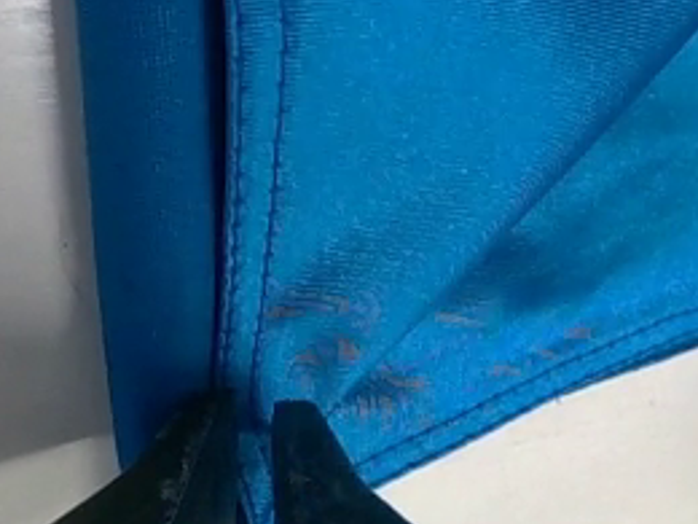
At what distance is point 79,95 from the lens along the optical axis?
11.6 cm

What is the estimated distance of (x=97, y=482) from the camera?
104 millimetres

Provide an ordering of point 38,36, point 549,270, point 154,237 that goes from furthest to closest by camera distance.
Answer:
point 549,270 > point 154,237 > point 38,36

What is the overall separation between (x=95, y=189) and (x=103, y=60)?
1.6cm

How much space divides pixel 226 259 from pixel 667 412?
13.2 cm

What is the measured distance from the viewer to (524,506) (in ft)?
0.733

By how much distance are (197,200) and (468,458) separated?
0.304 ft

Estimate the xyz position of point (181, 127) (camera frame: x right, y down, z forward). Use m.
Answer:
(-0.020, -0.016, 0.125)

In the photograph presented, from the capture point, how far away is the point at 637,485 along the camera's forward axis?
9.67 inches

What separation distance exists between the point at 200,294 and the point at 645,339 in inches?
3.88

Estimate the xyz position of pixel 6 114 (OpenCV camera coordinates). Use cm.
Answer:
(-3.7, -1.6, 11.3)

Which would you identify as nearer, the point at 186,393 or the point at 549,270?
the point at 186,393

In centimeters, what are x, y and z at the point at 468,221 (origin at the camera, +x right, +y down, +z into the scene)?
(1.8, -0.6, 15.9)

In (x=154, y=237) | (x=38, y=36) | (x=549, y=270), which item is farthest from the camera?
(x=549, y=270)

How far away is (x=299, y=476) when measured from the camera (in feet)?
0.361

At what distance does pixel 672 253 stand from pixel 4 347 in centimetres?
12.2

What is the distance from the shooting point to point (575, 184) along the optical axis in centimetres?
17.1

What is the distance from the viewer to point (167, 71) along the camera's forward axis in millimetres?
119

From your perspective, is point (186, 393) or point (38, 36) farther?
point (186, 393)

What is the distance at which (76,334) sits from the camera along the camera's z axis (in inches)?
5.33

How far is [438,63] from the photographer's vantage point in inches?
5.54

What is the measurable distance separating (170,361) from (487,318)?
2.34 inches

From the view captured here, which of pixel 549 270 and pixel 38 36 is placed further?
pixel 549 270
